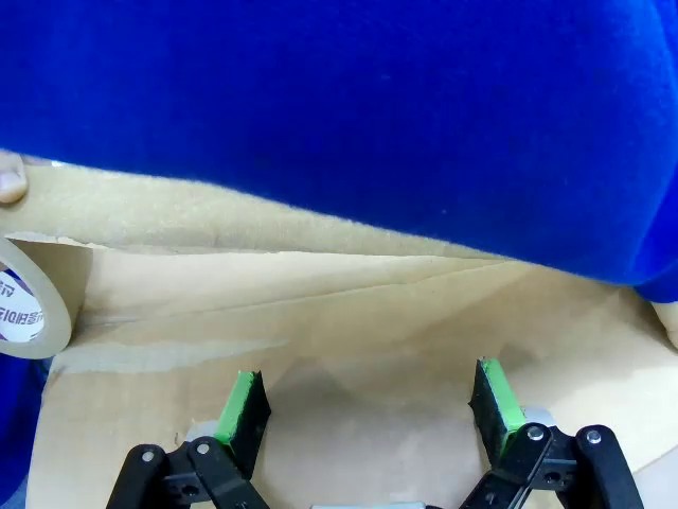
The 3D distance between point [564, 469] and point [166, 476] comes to eleven centimetres.
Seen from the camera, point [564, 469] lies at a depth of eight centimetres.
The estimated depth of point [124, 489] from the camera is nine centimetres.
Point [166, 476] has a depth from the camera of nine centimetres.
